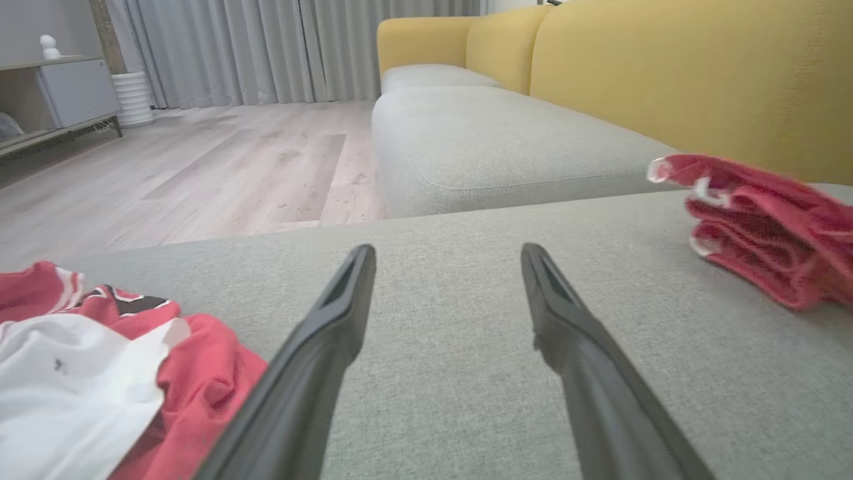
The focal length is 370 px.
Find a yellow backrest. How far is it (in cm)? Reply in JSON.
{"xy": [500, 42], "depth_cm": 186.7}
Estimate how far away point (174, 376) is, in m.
0.165
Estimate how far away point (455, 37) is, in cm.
257.2
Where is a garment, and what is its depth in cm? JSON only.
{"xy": [796, 241], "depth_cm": 23.1}
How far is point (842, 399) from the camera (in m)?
0.174
